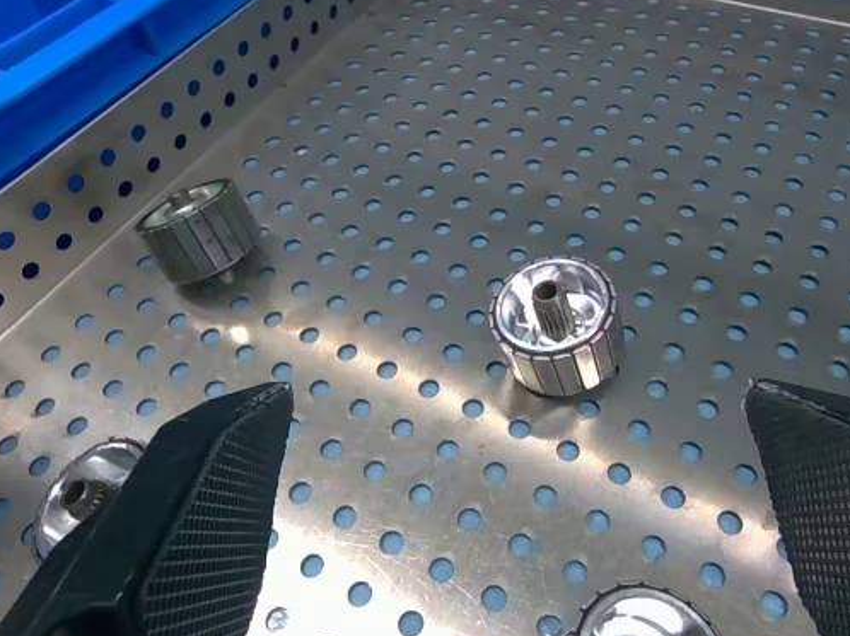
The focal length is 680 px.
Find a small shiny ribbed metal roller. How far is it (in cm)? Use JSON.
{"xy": [202, 229], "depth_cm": 23.6}
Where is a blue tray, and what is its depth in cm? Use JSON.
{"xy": [62, 46], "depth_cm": 25.5}
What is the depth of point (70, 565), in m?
0.060
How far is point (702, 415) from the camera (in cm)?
21.5
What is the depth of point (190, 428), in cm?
7.9
